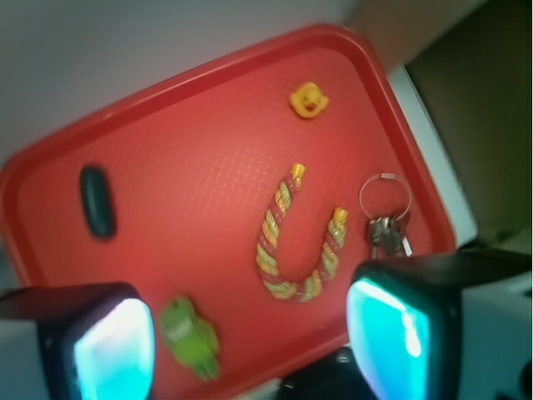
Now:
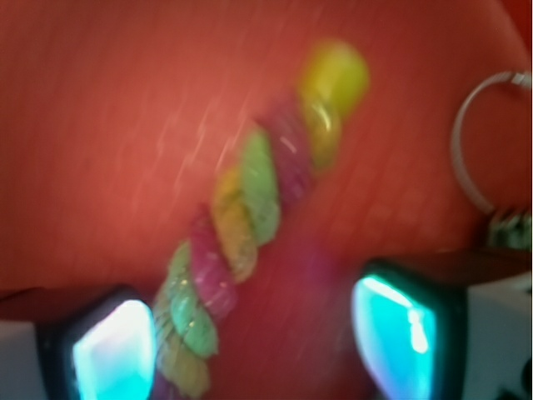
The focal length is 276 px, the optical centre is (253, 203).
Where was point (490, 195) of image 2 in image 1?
[374, 215]
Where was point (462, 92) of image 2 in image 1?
[362, 184]
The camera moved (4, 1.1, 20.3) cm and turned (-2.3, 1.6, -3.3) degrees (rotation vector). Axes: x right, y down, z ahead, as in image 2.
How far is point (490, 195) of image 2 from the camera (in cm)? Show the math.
In image 1: (374, 215)
Lens distortion: too large to triangulate
Depth by eye ≈ 8.4 cm
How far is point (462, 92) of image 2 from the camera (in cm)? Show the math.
In image 1: (362, 184)
Lens distortion: too large to triangulate
Depth by eye ≈ 8.3 cm
